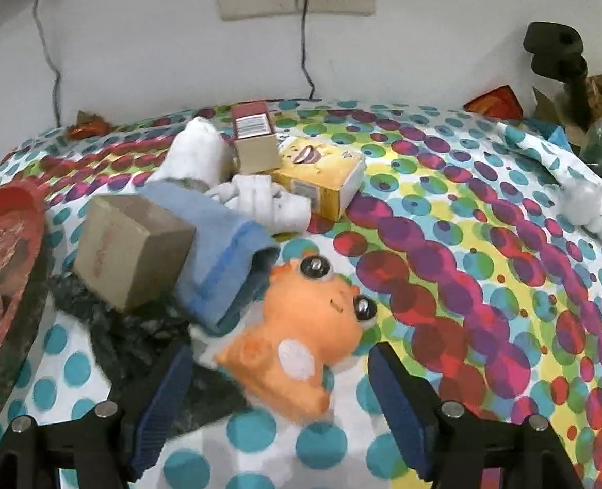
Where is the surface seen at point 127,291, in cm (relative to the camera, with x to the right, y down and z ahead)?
(-8.0, 2.1, 13.1)

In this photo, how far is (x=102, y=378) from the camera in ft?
0.49

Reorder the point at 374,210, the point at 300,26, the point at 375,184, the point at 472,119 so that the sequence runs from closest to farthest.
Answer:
the point at 374,210 < the point at 375,184 < the point at 300,26 < the point at 472,119

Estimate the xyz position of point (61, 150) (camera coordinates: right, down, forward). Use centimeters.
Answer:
(-33.9, -14.0, 34.5)

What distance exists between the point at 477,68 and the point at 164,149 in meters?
0.40

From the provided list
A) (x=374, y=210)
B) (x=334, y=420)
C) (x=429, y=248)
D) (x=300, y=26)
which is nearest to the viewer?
(x=334, y=420)

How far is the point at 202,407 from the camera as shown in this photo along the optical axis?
13.8 cm

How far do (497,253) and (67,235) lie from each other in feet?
1.18

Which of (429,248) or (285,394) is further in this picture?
(429,248)

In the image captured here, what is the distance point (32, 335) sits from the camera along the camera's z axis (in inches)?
6.38

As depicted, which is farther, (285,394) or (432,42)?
(432,42)

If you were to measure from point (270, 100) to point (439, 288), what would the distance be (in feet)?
1.00

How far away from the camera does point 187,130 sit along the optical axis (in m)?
0.23

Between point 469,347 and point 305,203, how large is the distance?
0.14m

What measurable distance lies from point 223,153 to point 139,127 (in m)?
0.21

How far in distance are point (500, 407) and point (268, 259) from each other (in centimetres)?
16.0

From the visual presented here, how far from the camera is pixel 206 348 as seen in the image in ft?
0.55

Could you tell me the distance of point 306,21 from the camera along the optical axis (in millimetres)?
292

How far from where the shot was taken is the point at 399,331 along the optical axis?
16.9cm

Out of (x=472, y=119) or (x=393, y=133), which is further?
(x=472, y=119)

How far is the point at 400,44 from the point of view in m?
0.31

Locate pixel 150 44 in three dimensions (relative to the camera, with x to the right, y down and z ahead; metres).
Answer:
(-0.179, -0.250, 0.300)

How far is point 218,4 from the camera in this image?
272mm
